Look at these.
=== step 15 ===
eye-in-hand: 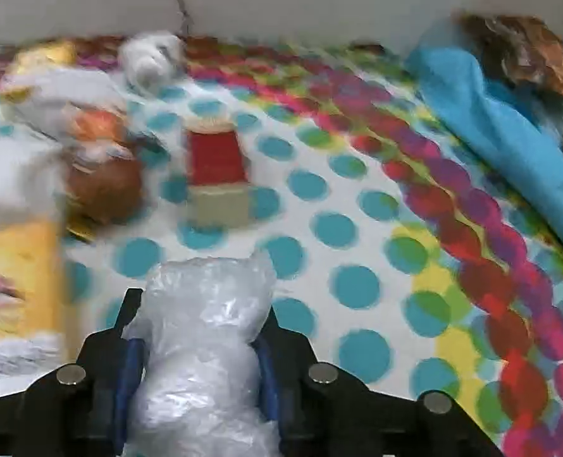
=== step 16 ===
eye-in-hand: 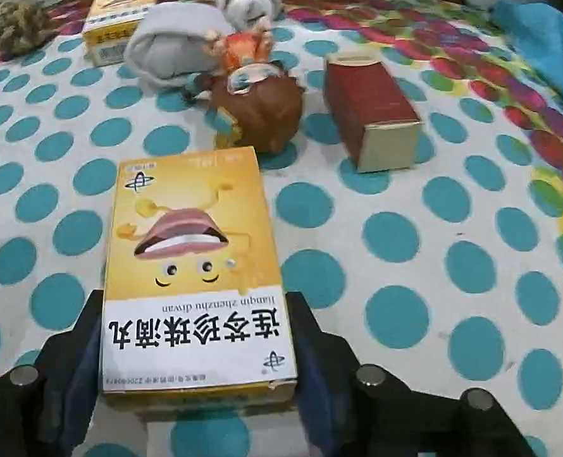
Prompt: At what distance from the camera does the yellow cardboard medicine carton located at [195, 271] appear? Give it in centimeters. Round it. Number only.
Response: 11

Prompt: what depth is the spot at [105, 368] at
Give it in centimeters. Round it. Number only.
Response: 9

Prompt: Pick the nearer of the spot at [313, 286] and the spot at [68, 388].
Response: spot at [68, 388]

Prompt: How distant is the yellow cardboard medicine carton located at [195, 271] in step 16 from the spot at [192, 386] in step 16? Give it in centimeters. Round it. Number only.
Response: 3

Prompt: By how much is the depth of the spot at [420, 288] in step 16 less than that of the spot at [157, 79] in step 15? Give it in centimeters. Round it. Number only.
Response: 13

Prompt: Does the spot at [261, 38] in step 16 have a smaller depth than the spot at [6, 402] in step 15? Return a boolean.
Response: false

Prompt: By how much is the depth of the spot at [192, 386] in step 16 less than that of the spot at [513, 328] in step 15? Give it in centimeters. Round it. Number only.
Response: 8

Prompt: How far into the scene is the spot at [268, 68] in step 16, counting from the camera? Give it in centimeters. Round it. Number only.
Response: 16

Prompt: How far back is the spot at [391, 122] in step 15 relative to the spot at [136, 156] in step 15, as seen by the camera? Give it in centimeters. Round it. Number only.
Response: 10

